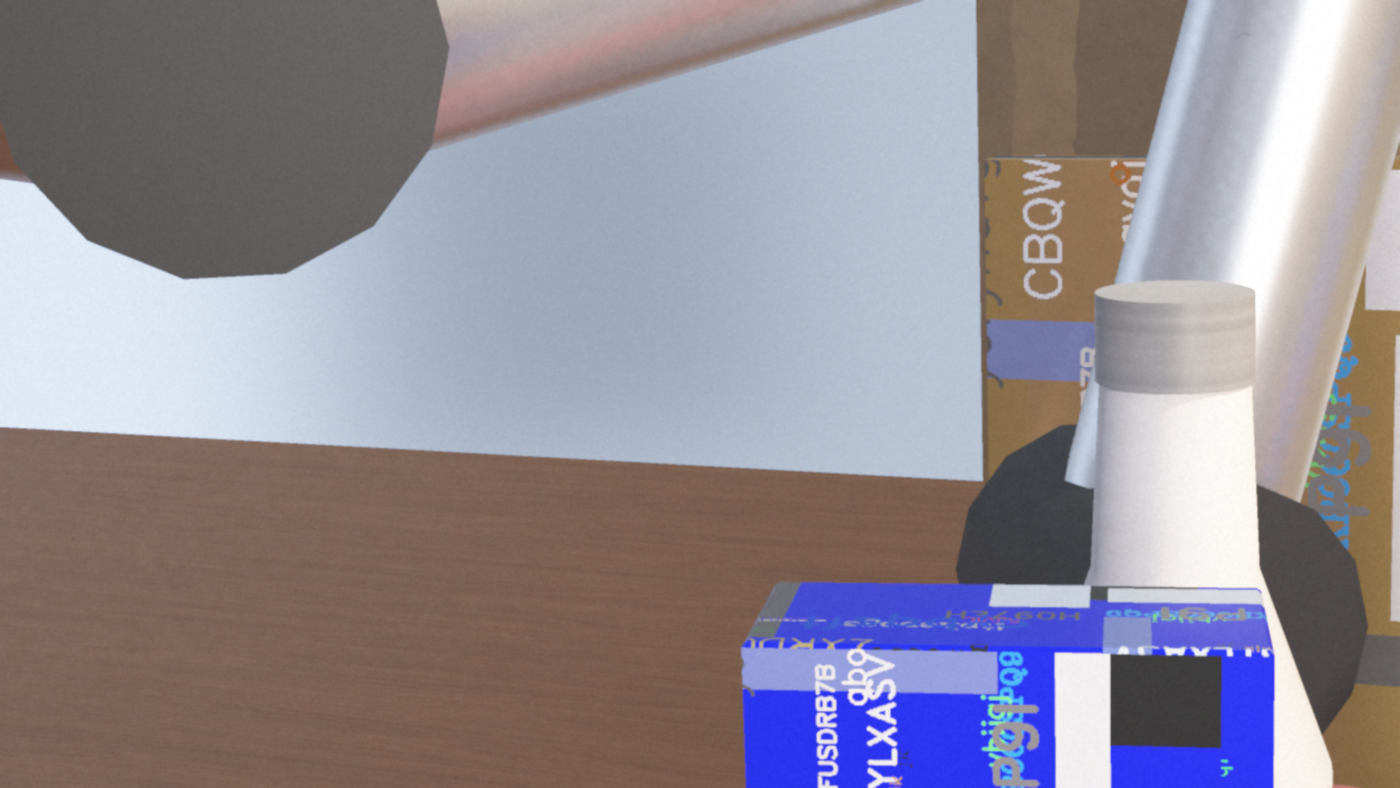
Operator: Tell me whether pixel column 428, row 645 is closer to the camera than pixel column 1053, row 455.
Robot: No
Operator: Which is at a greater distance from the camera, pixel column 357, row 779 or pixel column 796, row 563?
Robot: Pixel column 796, row 563
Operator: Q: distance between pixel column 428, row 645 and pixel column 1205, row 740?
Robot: 3869 mm
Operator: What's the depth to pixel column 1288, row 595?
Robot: 609 mm
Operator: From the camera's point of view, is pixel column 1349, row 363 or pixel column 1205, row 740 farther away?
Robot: Pixel column 1349, row 363
